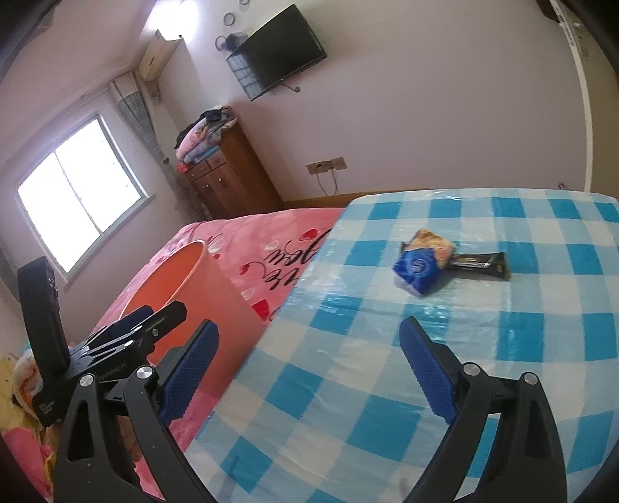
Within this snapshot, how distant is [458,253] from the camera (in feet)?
0.897

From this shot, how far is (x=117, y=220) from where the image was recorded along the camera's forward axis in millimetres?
1978

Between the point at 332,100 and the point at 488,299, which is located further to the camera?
the point at 332,100

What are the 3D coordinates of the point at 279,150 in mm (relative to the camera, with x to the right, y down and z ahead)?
(-268, -874, 1818)

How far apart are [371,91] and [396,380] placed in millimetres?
1419

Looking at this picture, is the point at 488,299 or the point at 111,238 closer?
the point at 488,299

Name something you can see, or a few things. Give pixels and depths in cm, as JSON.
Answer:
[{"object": "crumpled blue snack wrapper", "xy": [420, 267], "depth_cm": 26.1}, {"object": "blue-checked table", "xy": [348, 406], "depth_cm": 20.0}, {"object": "flat black sachet", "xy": [482, 265], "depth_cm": 22.6}]

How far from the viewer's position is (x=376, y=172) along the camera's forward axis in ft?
4.965

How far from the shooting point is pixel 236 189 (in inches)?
78.28

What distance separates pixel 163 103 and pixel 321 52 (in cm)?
227.9

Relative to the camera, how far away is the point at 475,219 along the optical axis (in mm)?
299

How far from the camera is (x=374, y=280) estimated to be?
31.2cm

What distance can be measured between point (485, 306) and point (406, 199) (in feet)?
0.876

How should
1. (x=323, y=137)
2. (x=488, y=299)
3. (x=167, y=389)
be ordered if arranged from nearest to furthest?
(x=167, y=389)
(x=488, y=299)
(x=323, y=137)

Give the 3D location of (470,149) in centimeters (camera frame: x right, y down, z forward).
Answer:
(88.5, -59.7, 101.7)

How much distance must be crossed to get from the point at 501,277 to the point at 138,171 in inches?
119.27

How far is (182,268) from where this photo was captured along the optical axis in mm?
400

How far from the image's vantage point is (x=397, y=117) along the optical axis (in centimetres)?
114.2
